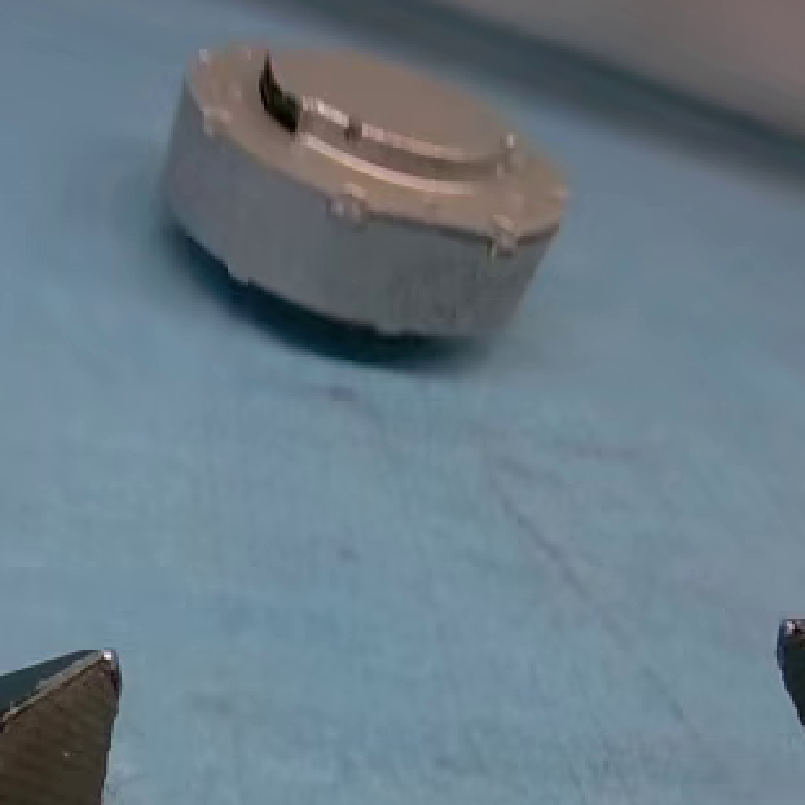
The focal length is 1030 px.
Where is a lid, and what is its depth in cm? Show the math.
Position in the image: (394, 110)
Edge pixels: (174, 115), (539, 261)
Apparent size = sqrt((539 - 174)^2 + (261 - 115)^2) = 393 px
Actual size ≈ 8.7 cm
Depth = focal length * actual size / apparent size = 1030 * 8.7 / 393 = 22.8 cm
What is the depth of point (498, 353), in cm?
26.3
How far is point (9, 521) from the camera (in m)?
0.160
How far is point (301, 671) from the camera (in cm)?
15.8
